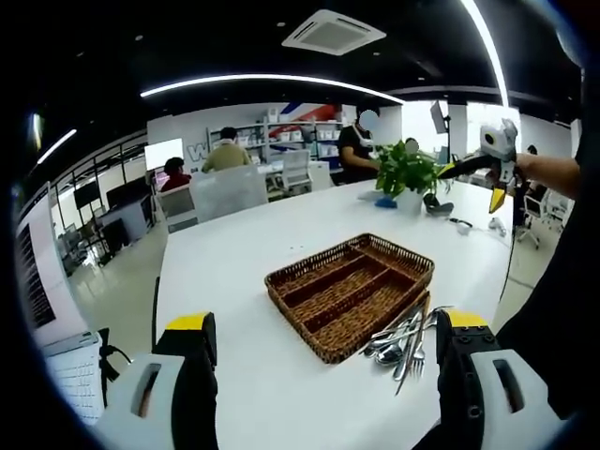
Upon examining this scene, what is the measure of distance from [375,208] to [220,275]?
2.511 feet

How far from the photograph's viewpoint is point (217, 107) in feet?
14.041

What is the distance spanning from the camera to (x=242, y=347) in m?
0.306

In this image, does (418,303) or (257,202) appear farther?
(257,202)

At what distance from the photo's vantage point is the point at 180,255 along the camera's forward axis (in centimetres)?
63.0

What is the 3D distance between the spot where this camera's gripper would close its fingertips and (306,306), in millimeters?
303

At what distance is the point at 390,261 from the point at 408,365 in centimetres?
32.0

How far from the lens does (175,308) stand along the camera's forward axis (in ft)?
1.243

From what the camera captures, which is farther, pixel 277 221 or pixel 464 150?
pixel 464 150

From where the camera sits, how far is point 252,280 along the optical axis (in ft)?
1.634

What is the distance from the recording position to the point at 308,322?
0.332m

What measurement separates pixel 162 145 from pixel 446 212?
3440 millimetres

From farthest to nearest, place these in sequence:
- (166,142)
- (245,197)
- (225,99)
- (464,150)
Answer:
(225,99) > (464,150) > (166,142) > (245,197)

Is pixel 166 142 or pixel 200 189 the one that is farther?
pixel 166 142

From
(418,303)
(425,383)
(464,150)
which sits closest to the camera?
(425,383)

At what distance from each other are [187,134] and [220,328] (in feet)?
19.575

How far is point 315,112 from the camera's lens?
5487 mm

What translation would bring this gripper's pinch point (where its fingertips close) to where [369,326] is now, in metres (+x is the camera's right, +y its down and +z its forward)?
(0.090, 0.112, 0.175)

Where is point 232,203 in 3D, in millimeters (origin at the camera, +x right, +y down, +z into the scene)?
(-519, -163, 1117)

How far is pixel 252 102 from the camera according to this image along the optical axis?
456.6 centimetres

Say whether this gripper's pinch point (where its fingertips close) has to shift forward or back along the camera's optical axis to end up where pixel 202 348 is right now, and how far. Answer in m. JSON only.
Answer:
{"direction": "back", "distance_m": 0.056}

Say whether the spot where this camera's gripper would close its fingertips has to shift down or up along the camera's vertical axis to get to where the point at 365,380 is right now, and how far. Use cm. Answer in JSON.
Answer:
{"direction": "down", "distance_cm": 18.6}

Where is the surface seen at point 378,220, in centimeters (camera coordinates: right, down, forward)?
(25.7, -4.2, 81.9)

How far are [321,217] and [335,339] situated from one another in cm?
62.4

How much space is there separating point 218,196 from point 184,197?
1.059 metres

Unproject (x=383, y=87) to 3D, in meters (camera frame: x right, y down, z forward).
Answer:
(1.840, -4.011, 4.249)

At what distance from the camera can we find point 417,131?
4708 mm
